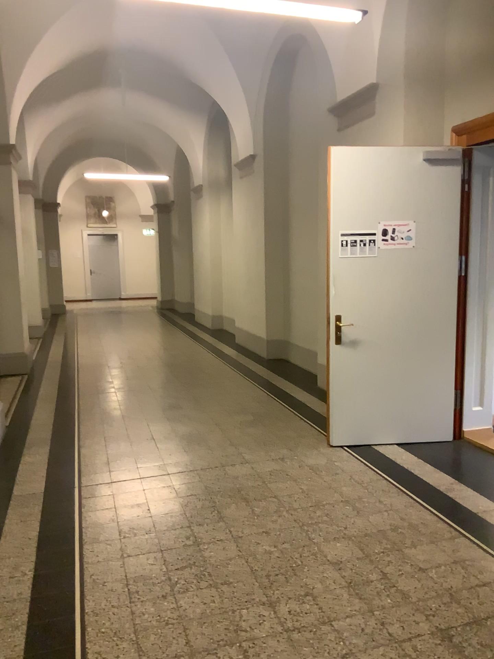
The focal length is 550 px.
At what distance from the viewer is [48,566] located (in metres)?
2.76

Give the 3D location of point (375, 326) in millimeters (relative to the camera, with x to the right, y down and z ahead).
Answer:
(1032, 37, 4344)

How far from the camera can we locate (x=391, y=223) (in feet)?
13.9

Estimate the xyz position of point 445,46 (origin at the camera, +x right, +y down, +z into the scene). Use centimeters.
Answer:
(159, -220, 436)

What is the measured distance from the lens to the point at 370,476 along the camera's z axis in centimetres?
380

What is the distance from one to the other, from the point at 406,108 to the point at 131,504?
3.78m

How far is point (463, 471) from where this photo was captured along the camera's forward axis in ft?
12.6

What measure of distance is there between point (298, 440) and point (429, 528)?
1635 millimetres

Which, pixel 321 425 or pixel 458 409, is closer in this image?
pixel 458 409

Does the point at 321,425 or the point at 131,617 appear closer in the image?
the point at 131,617

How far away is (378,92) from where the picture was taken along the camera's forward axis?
4828mm

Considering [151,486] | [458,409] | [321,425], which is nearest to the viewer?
[151,486]

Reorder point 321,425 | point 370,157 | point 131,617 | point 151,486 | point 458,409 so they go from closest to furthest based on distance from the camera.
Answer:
point 131,617 → point 151,486 → point 370,157 → point 458,409 → point 321,425

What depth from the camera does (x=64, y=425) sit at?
497 cm

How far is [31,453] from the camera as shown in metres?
4.30

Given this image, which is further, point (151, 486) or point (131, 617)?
point (151, 486)

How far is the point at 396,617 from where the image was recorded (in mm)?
2350

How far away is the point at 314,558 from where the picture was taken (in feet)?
9.18

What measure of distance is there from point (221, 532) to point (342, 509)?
2.50ft

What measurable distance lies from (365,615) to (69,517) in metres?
1.82

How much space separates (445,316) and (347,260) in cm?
93

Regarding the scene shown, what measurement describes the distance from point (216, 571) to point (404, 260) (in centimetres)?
272

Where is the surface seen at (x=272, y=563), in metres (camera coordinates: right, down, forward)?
(0.14, 1.22, 2.76)
